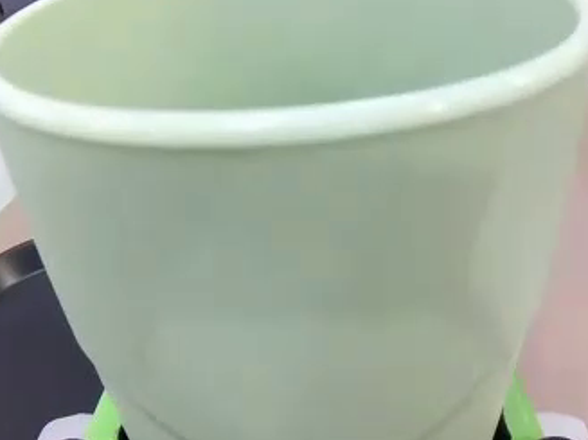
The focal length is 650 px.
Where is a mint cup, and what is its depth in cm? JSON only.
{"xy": [290, 158], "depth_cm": 5.4}
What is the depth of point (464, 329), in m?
0.070
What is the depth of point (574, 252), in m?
0.282
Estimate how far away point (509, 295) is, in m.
0.073
